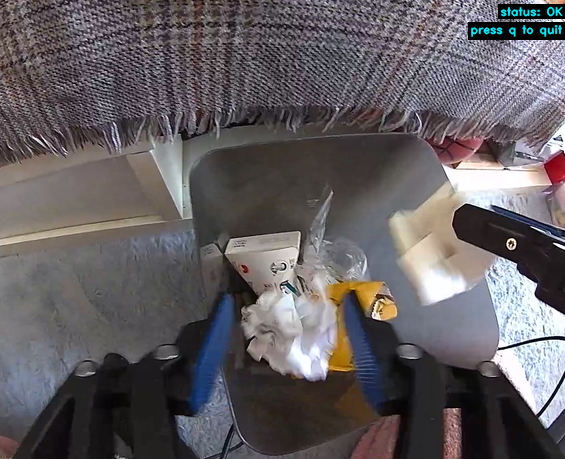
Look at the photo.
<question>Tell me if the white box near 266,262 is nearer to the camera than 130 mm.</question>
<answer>no</answer>
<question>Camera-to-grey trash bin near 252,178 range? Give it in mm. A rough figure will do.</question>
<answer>180 mm</answer>
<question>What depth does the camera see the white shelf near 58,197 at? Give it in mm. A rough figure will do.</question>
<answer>264 mm</answer>
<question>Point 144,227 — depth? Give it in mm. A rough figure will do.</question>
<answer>358 mm</answer>
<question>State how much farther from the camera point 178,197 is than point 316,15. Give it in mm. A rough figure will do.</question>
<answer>217 mm</answer>
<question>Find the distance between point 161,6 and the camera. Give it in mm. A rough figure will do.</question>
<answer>91 mm</answer>
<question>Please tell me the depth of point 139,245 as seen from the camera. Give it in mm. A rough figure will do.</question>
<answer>377 mm</answer>
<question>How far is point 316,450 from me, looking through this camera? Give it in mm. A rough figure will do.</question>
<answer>305 mm</answer>
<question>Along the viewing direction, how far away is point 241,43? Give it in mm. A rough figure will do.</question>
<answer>124 mm</answer>
